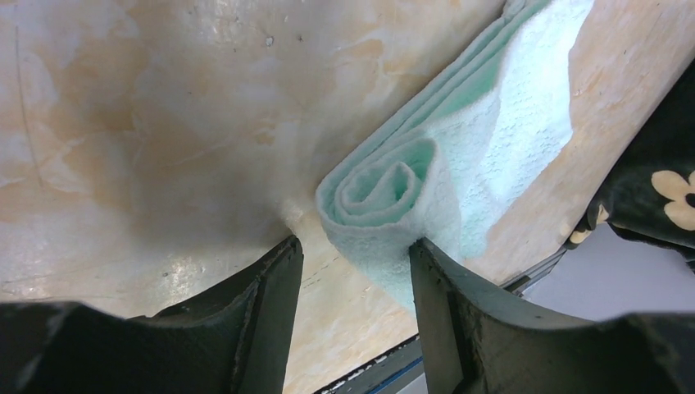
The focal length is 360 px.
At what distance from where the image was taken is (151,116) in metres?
0.087

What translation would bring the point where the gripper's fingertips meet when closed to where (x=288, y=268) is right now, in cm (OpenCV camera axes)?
(-2.2, 0.5, -2.8)

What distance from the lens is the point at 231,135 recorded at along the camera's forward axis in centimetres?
10.4

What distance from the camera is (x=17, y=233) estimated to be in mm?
83

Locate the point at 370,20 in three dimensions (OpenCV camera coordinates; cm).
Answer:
(0.5, -5.6, 11.1)

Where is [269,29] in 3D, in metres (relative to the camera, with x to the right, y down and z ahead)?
(-0.022, -0.044, 0.093)

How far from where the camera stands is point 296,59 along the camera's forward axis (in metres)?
0.103

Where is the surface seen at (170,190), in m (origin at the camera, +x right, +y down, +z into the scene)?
(-0.053, -0.002, 0.101)

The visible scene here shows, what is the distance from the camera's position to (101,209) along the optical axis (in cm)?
9.2

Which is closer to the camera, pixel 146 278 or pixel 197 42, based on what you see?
pixel 197 42

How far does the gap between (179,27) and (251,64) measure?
0.065 feet

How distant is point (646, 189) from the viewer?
527 millimetres

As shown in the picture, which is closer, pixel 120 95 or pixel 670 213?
pixel 120 95

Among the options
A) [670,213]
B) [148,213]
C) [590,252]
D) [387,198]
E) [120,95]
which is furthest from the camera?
[590,252]

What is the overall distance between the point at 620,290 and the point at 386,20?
81.8cm

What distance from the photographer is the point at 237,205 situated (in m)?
0.120

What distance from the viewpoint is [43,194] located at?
0.268 feet

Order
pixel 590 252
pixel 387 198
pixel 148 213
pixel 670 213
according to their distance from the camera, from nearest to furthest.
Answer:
pixel 148 213 < pixel 387 198 < pixel 670 213 < pixel 590 252

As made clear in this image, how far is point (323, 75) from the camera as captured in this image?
0.112 m

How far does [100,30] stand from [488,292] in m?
0.103

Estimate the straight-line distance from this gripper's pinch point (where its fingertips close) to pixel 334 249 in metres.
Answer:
0.028

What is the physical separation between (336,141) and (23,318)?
4.23 inches

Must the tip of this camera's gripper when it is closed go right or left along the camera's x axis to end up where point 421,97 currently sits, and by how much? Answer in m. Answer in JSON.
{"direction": "right", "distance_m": 0.027}

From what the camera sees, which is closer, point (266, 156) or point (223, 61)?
point (223, 61)

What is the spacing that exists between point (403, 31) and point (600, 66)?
8.81 inches

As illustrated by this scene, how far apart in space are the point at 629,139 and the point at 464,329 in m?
0.583

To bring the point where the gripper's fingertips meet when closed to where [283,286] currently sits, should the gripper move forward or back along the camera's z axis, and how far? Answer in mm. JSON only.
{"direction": "back", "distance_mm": 34}
